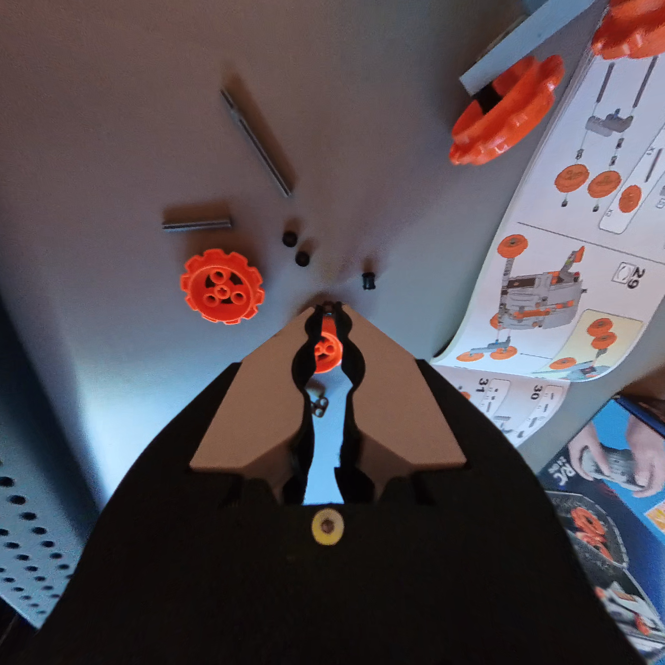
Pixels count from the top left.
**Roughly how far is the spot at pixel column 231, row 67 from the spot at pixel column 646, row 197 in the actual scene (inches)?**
In the real scene, the spot at pixel column 231, row 67 and the spot at pixel column 646, row 197 are separated by 8.3 in, point to point.

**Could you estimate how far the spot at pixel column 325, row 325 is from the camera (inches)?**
By my estimate, the spot at pixel column 325, row 325 is 6.2 in from the camera.

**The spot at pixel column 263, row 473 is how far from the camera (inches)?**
From where the picture was taken, the spot at pixel column 263, row 473 is about 2.6 in away.

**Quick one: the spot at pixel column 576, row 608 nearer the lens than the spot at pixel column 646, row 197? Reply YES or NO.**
YES

